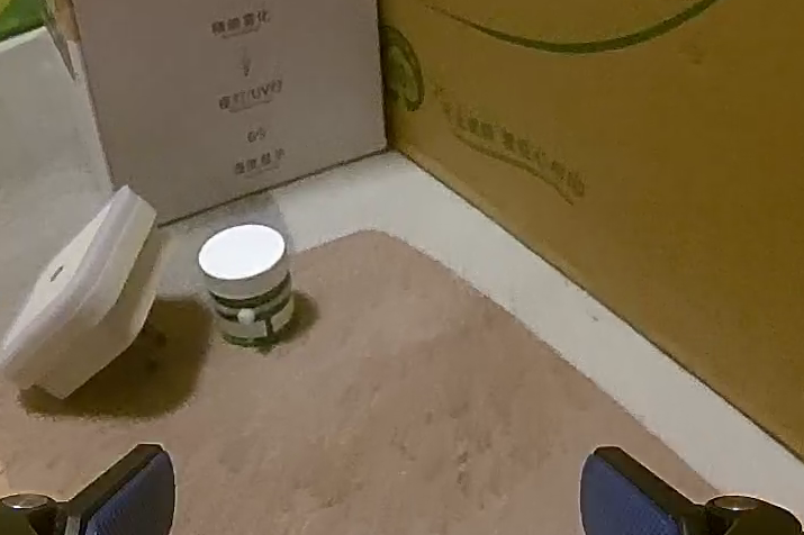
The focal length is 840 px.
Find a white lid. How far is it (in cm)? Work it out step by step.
Location: (240, 260)
Edges: (200, 267), (286, 255)
Size in the image = √((286 - 200)² + (267 - 255)²) = 87 px
Physical size ≈ 3.0 cm
Distance = focal length × physical size / size in the image = 840 × 3.0 / 87 = 29.0 cm
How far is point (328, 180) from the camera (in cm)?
38.4
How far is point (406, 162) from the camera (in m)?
0.395
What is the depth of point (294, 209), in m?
0.367
